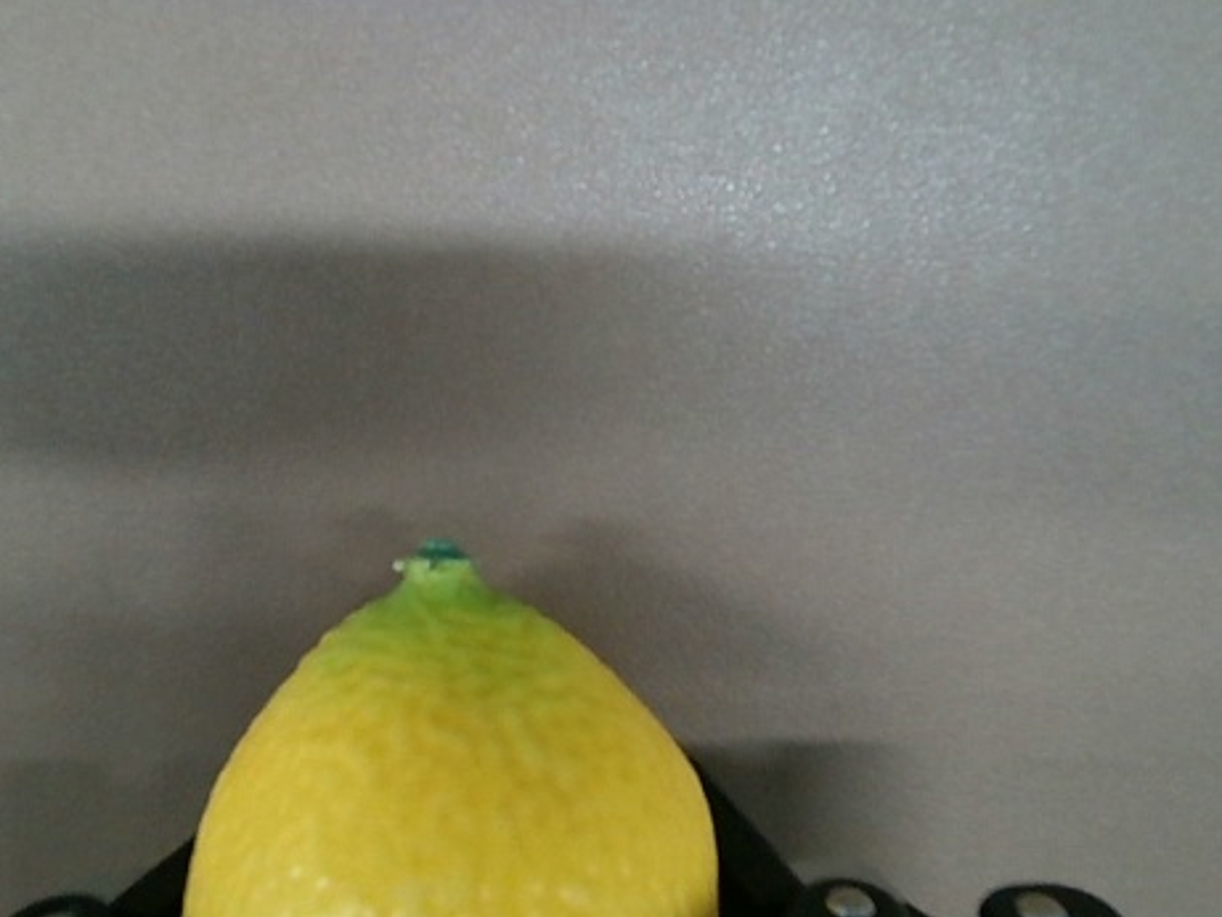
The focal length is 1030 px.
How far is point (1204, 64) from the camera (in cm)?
13.1
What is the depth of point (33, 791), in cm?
14.6
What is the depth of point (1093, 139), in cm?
13.2
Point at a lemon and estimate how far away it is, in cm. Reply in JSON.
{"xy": [457, 833], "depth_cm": 8.9}
